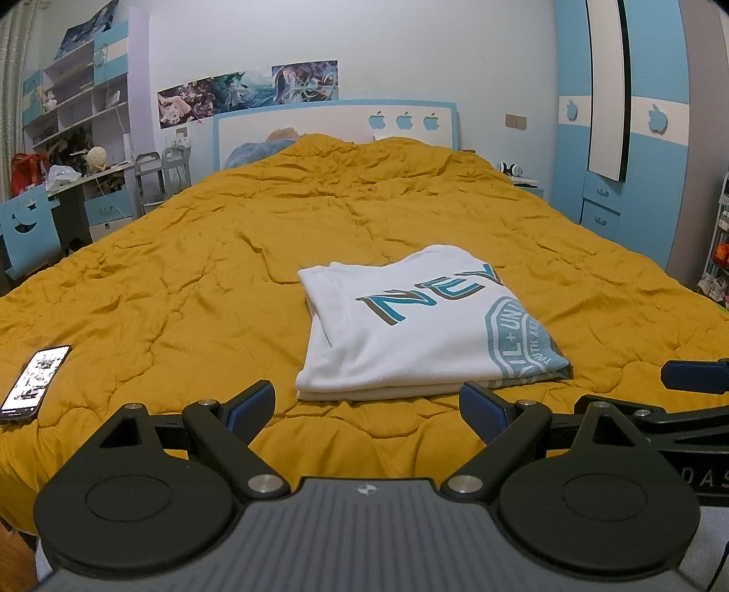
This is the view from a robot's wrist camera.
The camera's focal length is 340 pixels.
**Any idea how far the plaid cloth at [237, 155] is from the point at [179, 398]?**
I can't find the plaid cloth in this picture.

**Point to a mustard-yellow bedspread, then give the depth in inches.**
[191, 292], 19.4 inches

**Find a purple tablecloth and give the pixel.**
I don't see a purple tablecloth.

